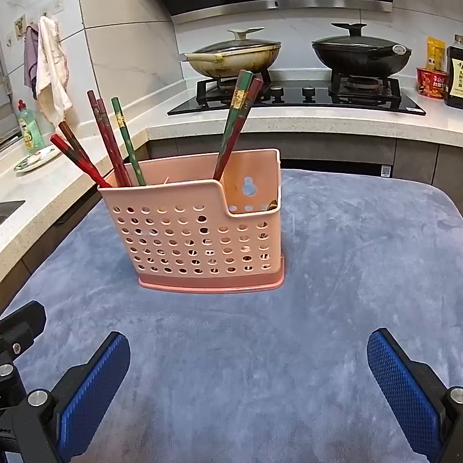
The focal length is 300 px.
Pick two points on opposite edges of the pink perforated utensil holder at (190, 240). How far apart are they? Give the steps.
Physical span ≈ 15.9 cm
Edge pixels: (188, 155), (198, 292)
Apparent span = √((198 − 188)² + (292 − 155)²) = 137 px
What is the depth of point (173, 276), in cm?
34.3
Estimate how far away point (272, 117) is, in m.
0.670
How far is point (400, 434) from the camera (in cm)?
19.8
